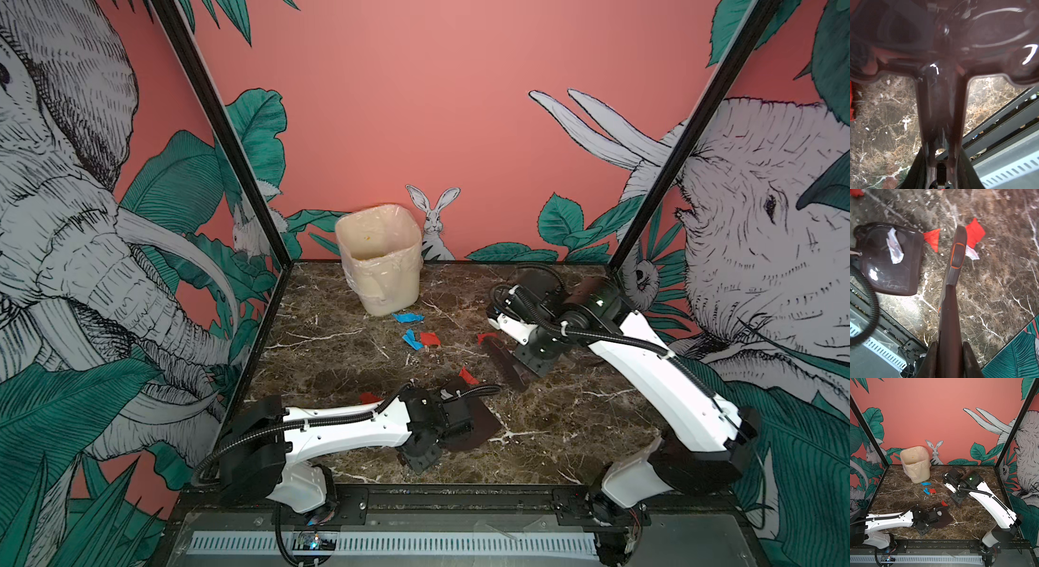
- measured depth of the spot at pixel (897,322): 14.4 in.
- sensor-to-red scrap at (975,232) distance: 13.6 in.
- spatial distance the spot at pixel (1025,231) to the red scrap at (975,232): 7.8 in.
- viewer distance to the spot at pixel (976,333): 16.8 in.
- the spot at pixel (1036,216) z-depth: 14.7 in.
- range to the spot at pixel (1025,231): 14.9 in.
- lens-to-spot at pixel (979,270) distance: 14.9 in.
